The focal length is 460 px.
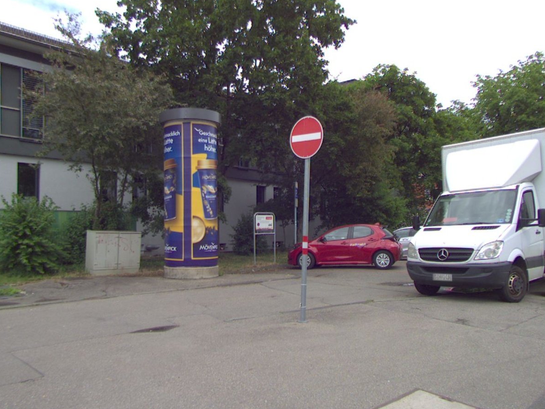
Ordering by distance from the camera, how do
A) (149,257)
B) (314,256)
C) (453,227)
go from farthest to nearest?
1. (149,257)
2. (314,256)
3. (453,227)

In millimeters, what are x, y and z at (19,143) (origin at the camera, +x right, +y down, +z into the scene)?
(-8948, -2084, 15525)

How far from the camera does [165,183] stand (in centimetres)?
1161

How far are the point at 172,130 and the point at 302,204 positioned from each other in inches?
492

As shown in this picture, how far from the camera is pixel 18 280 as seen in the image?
10348mm

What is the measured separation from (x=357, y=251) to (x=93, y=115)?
9.10 metres

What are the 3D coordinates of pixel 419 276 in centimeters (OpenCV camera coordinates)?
(291, 139, 933)

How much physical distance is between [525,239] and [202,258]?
22.9ft

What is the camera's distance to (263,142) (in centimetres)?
1581

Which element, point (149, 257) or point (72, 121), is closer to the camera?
point (72, 121)

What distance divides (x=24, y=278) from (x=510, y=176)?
36.0 ft

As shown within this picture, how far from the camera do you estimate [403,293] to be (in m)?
9.72

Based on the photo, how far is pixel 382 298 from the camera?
9043 mm

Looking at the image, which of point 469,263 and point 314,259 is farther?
point 314,259

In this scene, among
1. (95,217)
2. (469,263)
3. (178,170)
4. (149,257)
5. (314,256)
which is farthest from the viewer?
(149,257)

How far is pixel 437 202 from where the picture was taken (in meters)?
10.7

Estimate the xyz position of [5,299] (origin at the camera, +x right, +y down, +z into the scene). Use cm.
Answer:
(-515, 176, 836)

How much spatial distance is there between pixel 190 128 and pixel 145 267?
186 inches

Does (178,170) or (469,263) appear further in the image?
(178,170)

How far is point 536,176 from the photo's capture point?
10.2 metres

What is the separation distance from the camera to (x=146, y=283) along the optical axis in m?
10.1

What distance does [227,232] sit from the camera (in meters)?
23.5

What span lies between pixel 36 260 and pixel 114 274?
6.45 ft
